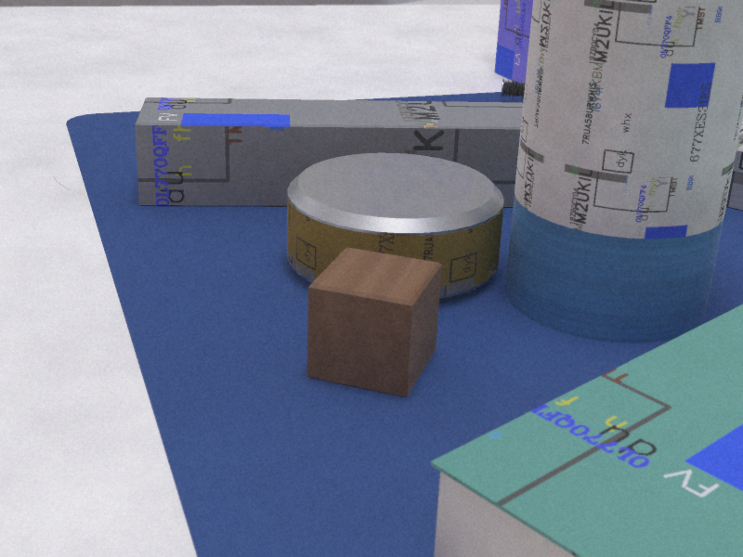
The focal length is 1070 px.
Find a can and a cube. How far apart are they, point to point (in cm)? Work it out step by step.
Can: at (397, 215), depth ≈ 38.5 cm
Cube: at (373, 320), depth ≈ 32.9 cm
Offset across the image ≈ 3.7 cm
Depth offset = 38.5 - 32.9 = 5.6 cm
Total distance = √(offset across the image² + depth offset²) = √(3.7² + 5.6²) = 6.7 cm
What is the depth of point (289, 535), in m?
0.273
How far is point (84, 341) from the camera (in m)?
0.364
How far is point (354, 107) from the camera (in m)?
0.502
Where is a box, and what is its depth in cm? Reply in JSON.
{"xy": [303, 135], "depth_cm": 47.4}
